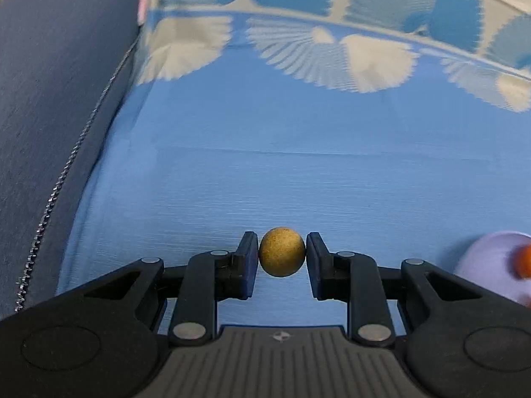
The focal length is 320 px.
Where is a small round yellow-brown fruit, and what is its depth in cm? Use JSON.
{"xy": [283, 252], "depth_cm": 13.7}
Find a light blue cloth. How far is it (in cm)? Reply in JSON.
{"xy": [293, 177], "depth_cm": 31.6}
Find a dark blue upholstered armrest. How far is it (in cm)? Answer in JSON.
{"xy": [26, 117], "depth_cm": 18.8}
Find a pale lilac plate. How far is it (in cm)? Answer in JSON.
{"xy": [488, 257], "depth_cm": 25.9}
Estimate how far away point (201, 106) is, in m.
0.368
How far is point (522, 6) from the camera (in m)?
0.430
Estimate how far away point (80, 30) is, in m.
0.257
